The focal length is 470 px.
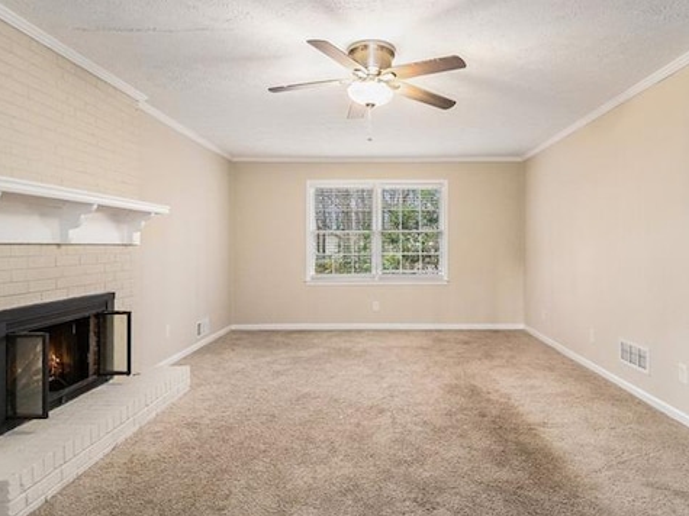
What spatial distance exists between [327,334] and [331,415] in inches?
120

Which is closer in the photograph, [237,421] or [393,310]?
[237,421]

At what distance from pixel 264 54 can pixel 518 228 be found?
15.8ft

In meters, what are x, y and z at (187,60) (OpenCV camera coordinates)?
(-1.06, -1.35, 3.23)

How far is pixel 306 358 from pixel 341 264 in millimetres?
2094

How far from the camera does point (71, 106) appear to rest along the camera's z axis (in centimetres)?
322

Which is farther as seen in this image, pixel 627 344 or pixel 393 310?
pixel 393 310

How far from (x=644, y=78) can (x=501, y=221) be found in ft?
11.1

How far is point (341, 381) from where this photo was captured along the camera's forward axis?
4.29 m

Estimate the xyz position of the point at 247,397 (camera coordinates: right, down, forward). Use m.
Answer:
(-0.79, 1.14, 3.88)

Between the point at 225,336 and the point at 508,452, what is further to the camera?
the point at 225,336

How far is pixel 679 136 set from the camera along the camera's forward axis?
10.4 ft

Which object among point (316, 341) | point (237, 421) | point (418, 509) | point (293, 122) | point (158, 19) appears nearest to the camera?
point (418, 509)

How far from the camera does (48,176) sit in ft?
9.87

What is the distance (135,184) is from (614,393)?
436 cm

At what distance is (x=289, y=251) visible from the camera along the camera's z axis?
6864mm

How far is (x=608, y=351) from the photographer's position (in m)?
4.21

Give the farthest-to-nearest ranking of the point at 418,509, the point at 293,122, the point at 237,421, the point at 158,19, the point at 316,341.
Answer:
the point at 316,341 > the point at 293,122 > the point at 237,421 > the point at 158,19 > the point at 418,509

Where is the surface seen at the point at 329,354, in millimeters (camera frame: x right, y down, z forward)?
(-157, 1095, 5355)

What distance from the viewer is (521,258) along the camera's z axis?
6717 millimetres

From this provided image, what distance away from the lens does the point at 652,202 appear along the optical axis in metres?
3.50

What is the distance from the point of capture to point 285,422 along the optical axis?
10.9ft

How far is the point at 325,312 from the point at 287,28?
4.69 metres
